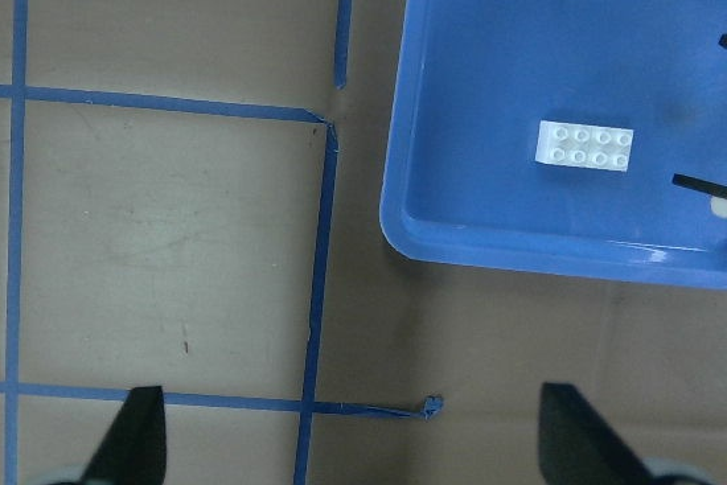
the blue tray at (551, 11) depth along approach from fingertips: 329 millimetres.
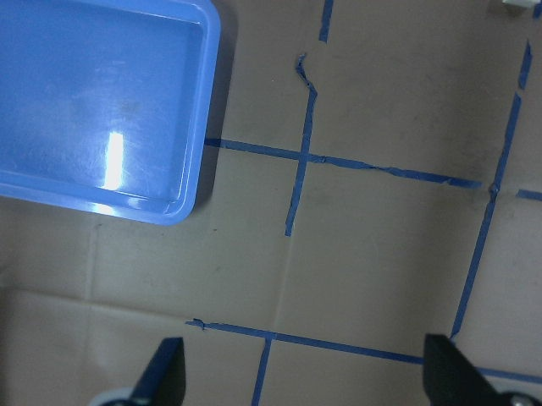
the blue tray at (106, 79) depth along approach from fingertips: 332 millimetres.
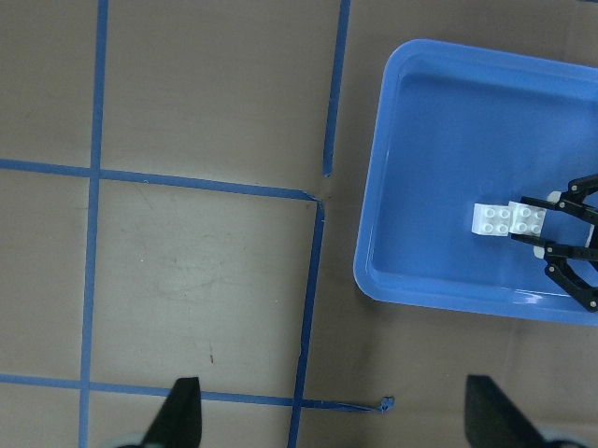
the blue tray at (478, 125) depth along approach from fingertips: 324 millimetres.
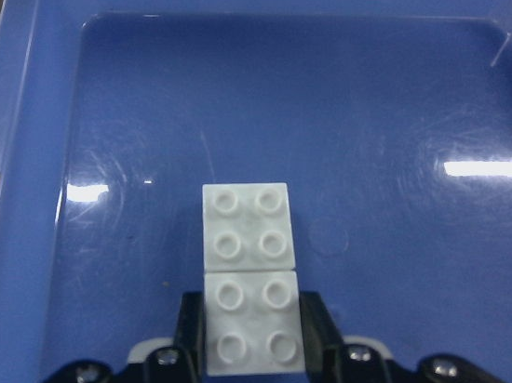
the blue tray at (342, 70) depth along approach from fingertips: 62 millimetres.
